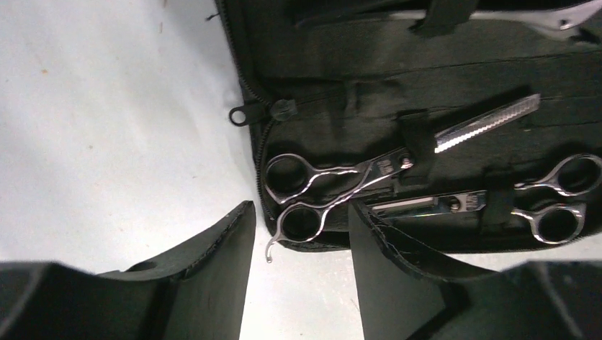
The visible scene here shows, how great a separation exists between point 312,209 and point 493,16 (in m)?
0.121

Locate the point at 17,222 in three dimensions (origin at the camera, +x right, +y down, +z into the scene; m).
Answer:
(-0.179, 0.033, 0.196)

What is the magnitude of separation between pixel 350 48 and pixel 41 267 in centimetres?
13.4

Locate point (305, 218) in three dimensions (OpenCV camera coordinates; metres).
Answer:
(0.003, 0.028, 0.179)

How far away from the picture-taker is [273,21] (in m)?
0.136

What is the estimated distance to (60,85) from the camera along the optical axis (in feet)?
0.518

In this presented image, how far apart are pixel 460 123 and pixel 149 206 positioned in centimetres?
18.3

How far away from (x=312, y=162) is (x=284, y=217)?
0.119 feet

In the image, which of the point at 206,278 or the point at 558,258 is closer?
the point at 206,278

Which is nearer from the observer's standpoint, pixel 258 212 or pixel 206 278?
pixel 206 278

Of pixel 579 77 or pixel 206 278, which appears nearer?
pixel 206 278

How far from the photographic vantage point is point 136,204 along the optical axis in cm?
19.0

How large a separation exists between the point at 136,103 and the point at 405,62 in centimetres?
13.7

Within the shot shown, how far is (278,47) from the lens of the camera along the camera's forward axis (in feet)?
0.462

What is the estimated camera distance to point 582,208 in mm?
171

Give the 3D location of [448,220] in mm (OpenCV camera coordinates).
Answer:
(87, 30, 181)

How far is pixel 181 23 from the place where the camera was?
0.474ft

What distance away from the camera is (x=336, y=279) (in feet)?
0.706

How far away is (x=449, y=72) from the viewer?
0.145m

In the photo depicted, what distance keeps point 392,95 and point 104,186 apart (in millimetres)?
172

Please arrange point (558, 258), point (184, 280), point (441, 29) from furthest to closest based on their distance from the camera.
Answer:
point (558, 258) → point (441, 29) → point (184, 280)

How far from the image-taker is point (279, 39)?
0.139 metres

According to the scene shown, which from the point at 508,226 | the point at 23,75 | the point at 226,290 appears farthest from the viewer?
the point at 508,226
